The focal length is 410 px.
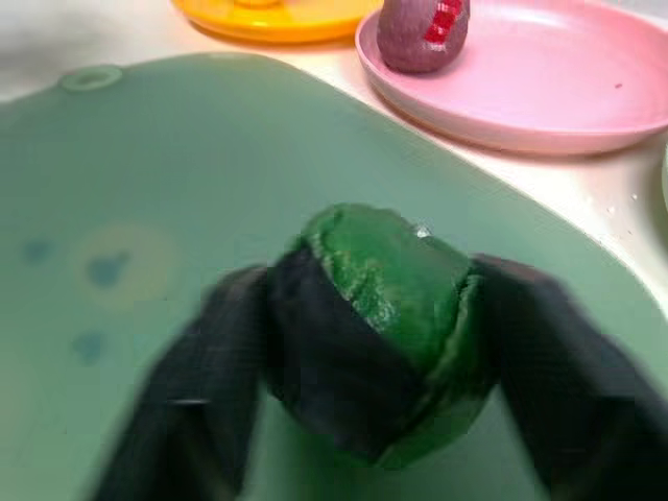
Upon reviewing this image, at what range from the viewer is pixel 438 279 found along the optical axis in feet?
0.261

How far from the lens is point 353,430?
0.253 feet

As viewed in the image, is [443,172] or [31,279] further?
[443,172]

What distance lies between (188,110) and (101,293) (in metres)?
0.125

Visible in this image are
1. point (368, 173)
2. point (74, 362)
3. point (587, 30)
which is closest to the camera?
point (74, 362)

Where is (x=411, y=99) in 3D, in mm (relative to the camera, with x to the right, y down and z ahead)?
(41, -76, 206)

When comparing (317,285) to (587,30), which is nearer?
(317,285)

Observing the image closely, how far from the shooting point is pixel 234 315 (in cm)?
7.4

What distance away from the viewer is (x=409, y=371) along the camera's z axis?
70 millimetres

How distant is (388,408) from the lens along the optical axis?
0.239 feet

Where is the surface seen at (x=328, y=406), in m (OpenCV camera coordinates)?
(0.000, 0.030, 0.079)

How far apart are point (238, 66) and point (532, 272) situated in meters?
0.243

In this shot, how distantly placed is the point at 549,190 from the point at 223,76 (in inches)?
7.74

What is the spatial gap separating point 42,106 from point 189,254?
15.3 centimetres

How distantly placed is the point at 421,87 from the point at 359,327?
0.213 metres

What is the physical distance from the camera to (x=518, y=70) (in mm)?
263

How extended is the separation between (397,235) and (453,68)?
21.9 cm

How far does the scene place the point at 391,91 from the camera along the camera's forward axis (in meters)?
0.216

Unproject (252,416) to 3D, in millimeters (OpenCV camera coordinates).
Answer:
(-14, 31, 76)

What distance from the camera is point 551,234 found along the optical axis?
167mm

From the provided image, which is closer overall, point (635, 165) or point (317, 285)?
point (317, 285)

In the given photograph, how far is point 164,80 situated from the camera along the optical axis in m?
0.249

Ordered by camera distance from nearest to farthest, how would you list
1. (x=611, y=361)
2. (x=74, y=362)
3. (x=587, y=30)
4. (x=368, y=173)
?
1. (x=611, y=361)
2. (x=74, y=362)
3. (x=368, y=173)
4. (x=587, y=30)
